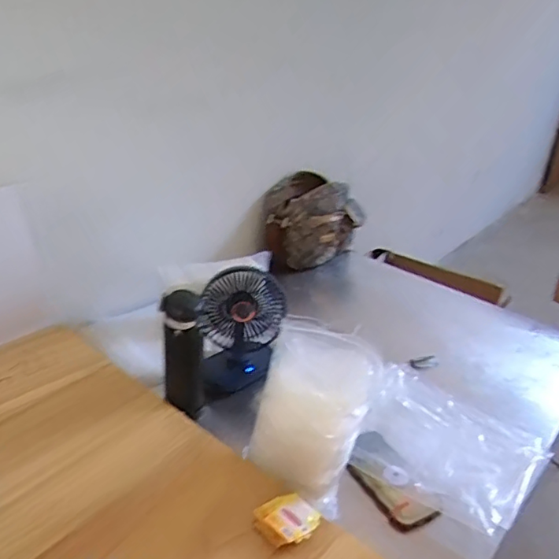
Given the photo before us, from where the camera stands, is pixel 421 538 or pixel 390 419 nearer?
pixel 421 538

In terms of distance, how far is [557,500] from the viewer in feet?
4.67

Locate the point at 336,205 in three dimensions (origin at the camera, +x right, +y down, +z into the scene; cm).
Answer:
(14.9, -19.4, 140.9)

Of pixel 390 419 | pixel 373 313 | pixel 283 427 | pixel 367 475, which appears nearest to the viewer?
pixel 283 427

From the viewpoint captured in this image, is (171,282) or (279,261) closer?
(171,282)

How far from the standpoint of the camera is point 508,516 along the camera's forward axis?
762 millimetres

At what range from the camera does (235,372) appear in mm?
981

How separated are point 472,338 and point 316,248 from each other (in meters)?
0.47

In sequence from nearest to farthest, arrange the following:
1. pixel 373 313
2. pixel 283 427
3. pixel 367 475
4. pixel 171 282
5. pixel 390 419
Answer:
pixel 283 427 < pixel 367 475 < pixel 390 419 < pixel 171 282 < pixel 373 313

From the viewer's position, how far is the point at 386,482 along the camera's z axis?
0.79 m

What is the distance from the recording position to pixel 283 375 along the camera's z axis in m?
0.69

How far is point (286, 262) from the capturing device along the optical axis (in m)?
1.42

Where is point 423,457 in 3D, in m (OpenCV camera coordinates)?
(0.227, 0.282, 0.856)

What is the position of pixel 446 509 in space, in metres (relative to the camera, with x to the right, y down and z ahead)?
(0.233, 0.320, 0.755)

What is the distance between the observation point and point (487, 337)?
1401mm

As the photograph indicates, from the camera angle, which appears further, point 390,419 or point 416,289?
point 416,289

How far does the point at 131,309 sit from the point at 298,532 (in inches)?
21.32

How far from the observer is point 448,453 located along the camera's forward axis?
33.91 inches

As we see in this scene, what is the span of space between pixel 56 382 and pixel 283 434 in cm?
40.2

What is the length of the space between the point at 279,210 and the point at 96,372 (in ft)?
2.21

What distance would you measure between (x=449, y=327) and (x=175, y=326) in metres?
0.91

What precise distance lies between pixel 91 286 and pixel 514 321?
38.87 inches

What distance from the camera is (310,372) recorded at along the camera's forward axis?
0.65 m
